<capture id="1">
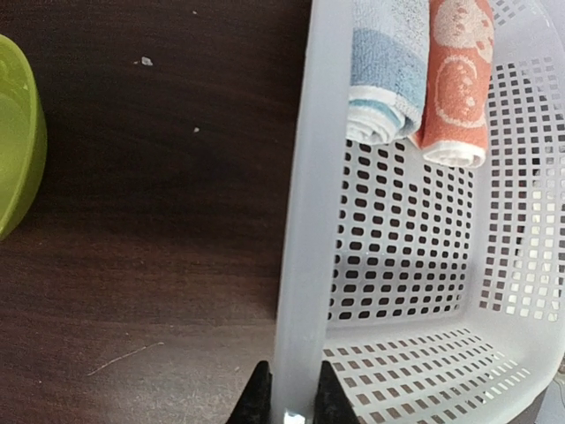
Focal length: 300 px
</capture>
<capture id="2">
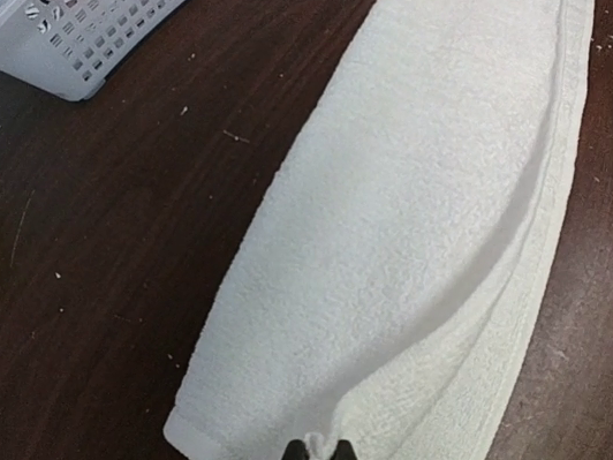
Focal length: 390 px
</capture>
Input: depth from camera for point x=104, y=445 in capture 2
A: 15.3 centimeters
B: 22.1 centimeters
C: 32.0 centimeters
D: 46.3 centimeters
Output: A
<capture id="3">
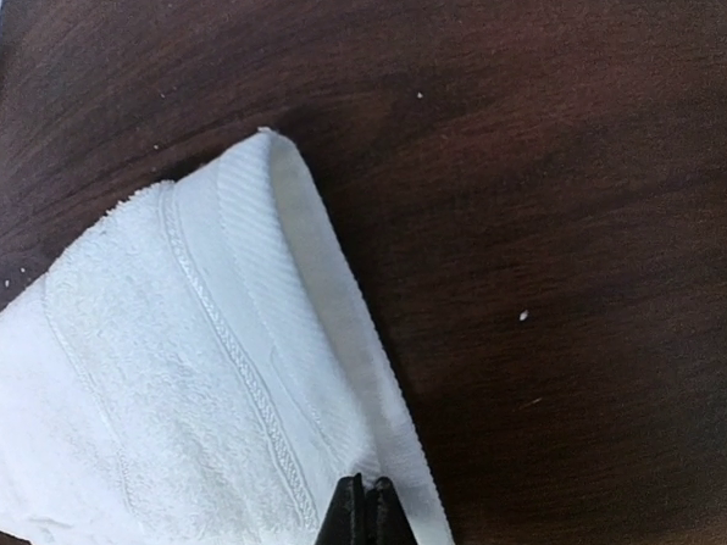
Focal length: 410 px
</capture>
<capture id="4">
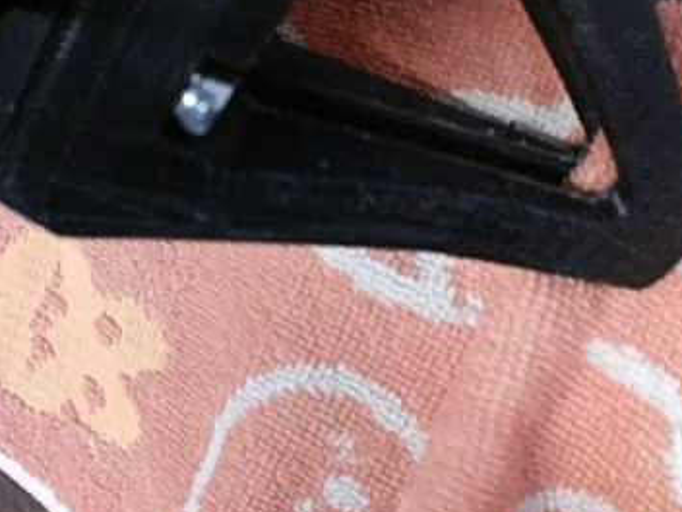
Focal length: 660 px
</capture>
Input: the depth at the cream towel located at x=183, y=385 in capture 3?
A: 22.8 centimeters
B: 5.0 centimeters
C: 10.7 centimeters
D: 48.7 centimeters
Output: C
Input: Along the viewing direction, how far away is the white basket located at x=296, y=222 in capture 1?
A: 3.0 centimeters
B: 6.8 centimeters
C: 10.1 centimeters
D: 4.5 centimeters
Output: B
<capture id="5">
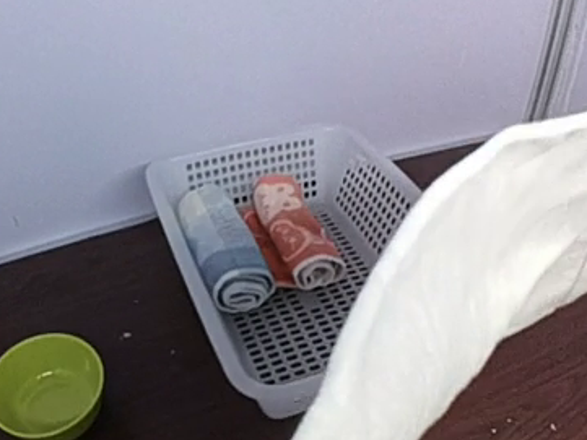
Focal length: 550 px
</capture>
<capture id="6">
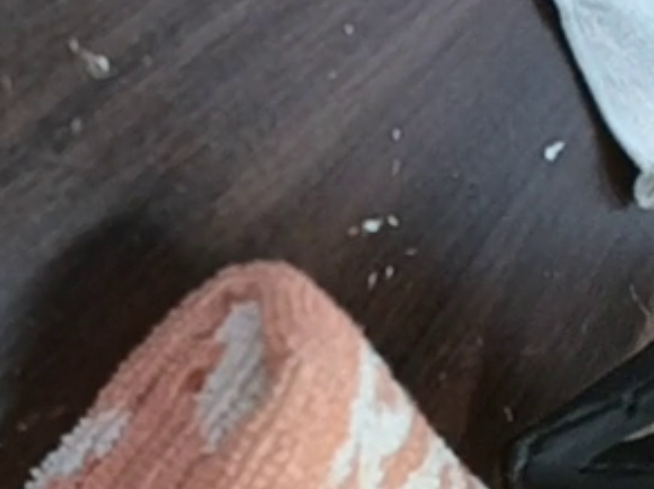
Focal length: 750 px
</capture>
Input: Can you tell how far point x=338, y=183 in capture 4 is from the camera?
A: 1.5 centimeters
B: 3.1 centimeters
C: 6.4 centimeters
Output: C
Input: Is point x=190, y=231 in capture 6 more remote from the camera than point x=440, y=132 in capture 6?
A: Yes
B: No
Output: B
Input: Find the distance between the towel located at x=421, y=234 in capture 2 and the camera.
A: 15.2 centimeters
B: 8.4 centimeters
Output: A
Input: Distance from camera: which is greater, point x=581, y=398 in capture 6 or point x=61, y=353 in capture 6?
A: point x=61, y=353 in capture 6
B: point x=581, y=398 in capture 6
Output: B
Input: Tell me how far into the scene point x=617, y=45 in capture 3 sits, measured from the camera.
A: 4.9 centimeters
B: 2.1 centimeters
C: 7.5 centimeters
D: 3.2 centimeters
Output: C
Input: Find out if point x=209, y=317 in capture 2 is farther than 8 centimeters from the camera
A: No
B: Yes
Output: B
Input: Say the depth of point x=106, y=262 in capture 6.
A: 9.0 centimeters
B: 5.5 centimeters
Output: A
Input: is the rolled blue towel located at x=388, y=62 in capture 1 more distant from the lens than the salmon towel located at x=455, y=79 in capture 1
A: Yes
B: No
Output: B
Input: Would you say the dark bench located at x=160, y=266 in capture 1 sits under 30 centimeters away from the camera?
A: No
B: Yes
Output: B
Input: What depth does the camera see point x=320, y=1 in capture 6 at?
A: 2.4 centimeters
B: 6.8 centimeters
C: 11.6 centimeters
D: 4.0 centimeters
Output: C
